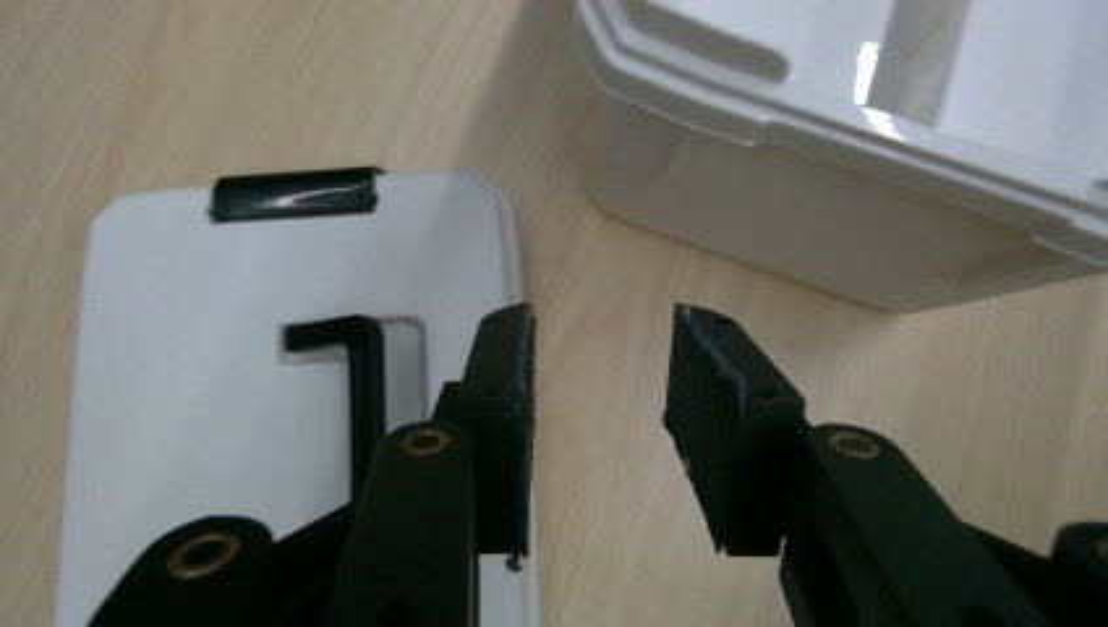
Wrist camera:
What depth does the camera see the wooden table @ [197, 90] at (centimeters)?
27.6 cm
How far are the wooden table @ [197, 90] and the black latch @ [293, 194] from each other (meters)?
0.099 m
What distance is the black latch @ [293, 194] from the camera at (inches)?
9.3 in
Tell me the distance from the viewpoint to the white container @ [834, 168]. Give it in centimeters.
14.9 cm
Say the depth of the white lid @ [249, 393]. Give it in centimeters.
22.2 cm
